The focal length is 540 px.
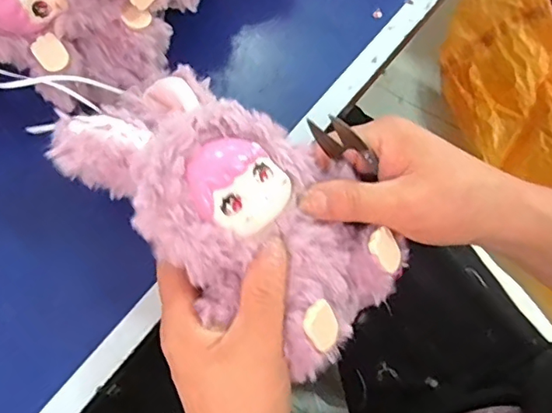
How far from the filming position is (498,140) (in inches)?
36.05

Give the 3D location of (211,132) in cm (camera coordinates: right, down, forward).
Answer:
(-3.5, -4.0, 29.0)

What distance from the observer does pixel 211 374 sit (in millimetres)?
268

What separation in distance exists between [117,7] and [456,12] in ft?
2.668

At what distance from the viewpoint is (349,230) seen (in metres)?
0.307

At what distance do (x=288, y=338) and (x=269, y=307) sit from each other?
2.1cm

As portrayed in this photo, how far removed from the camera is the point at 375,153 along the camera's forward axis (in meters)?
0.305

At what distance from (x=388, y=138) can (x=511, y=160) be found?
2.247 feet

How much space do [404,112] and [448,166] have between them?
2.557 feet

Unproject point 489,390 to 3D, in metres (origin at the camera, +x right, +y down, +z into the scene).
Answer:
(0.177, 0.152, 0.446)

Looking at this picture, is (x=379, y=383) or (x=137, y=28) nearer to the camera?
(x=137, y=28)

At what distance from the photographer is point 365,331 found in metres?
0.496

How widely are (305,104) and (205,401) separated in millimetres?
249

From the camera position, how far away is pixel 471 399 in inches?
17.69

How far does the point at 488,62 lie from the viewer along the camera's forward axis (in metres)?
0.958

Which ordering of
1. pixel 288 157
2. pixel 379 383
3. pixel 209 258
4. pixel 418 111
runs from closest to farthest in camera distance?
pixel 209 258, pixel 288 157, pixel 379 383, pixel 418 111

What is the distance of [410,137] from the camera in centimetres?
30.1

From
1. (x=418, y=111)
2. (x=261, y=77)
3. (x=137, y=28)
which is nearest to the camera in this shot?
(x=137, y=28)

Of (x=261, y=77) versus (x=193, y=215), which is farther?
(x=261, y=77)

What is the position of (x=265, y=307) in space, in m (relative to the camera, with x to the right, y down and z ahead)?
(-0.005, 0.051, 0.272)

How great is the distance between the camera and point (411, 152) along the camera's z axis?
0.972 feet

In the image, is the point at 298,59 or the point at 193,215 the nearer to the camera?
the point at 193,215

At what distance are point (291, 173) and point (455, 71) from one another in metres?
0.815
